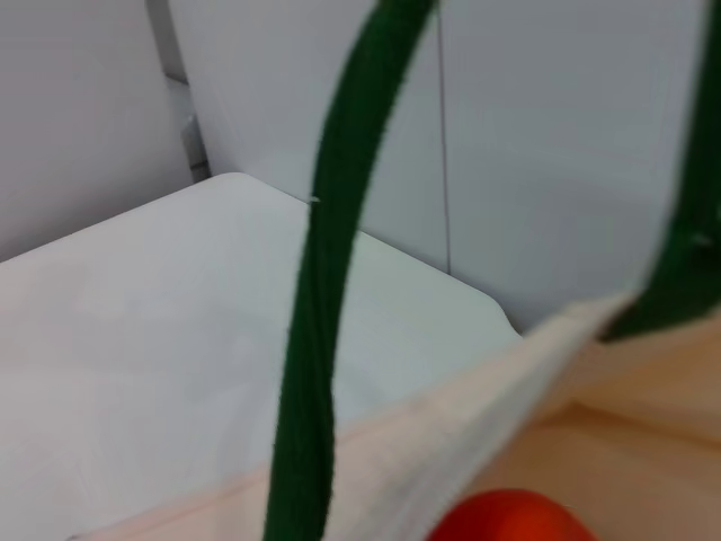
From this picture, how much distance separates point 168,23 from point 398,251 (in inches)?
15.17

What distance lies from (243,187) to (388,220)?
8.17 inches

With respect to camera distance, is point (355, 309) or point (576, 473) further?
point (355, 309)

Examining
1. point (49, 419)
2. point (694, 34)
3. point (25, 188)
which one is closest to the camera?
point (694, 34)

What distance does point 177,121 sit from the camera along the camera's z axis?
2.523ft

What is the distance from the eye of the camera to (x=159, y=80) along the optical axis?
73.5 cm

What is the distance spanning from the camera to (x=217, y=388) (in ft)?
1.517

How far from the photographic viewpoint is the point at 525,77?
16.64 inches

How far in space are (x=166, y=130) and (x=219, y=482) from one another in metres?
0.479

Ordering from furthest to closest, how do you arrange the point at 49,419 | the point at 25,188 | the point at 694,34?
the point at 25,188 → the point at 49,419 → the point at 694,34

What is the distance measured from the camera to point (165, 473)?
40.4 centimetres

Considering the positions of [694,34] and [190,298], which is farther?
[190,298]

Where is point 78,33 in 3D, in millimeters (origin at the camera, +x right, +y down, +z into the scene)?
(-275, -227, 655)

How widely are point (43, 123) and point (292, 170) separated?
23.9 cm

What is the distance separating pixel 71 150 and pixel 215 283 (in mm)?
239

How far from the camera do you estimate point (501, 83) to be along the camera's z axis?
438mm

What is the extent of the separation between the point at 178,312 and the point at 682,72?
38.8cm

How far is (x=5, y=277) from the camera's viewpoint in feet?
2.014

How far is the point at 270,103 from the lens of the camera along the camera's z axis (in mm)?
655

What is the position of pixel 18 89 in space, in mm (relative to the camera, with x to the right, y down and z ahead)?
(-320, -167, 630)

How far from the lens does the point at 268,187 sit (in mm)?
721

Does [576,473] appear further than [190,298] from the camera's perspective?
No

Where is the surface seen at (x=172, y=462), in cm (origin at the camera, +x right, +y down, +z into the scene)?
(-11.7, 11.4, 41.2)
